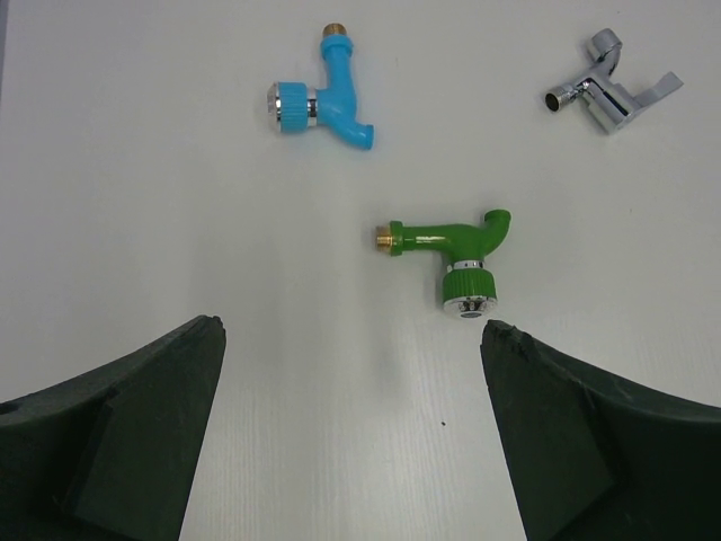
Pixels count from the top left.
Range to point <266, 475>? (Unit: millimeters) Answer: It's roughly 318 mm from the lens.
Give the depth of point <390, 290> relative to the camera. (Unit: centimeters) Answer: Approximately 34.2 cm.
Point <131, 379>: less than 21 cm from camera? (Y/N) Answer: Y
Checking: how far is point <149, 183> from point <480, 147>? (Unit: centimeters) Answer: Best guess: 27.3 cm.
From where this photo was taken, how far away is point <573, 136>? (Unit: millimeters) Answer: That's 366 mm.
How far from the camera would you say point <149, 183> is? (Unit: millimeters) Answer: That's 358 mm.
